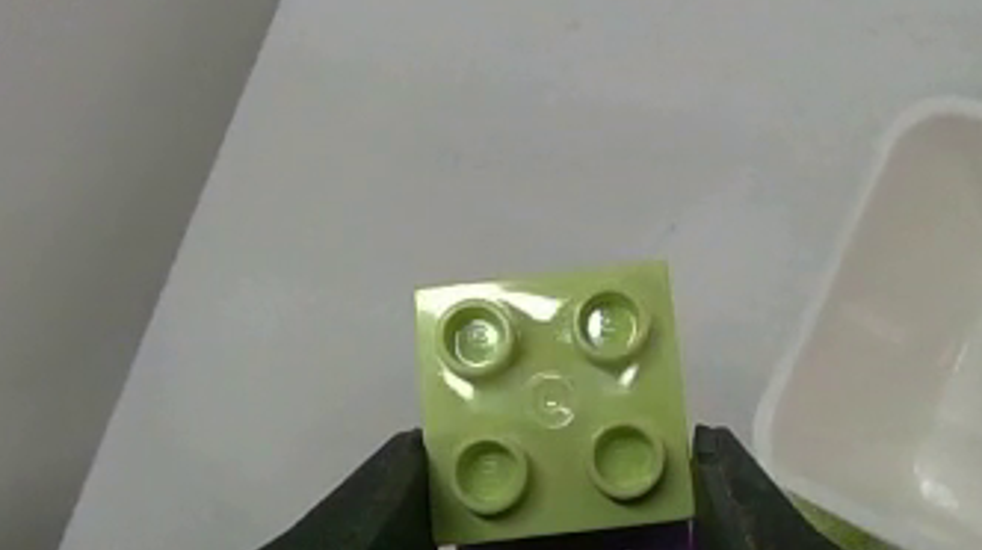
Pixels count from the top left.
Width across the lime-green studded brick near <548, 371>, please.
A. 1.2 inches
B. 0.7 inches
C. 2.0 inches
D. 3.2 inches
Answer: A
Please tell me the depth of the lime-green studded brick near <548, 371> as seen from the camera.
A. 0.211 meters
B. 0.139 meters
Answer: B
